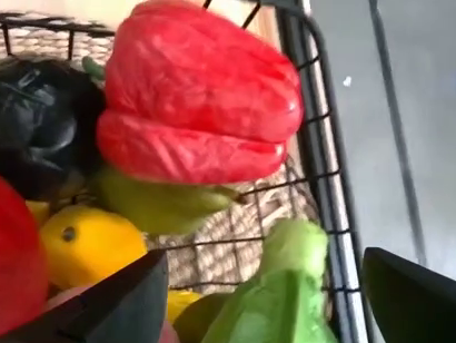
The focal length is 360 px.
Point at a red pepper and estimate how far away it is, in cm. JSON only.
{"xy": [199, 121], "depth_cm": 12.8}
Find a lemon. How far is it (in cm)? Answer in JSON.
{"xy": [92, 241], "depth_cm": 15.8}
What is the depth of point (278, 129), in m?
0.140
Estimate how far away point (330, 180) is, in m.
0.309
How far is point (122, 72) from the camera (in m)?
0.120
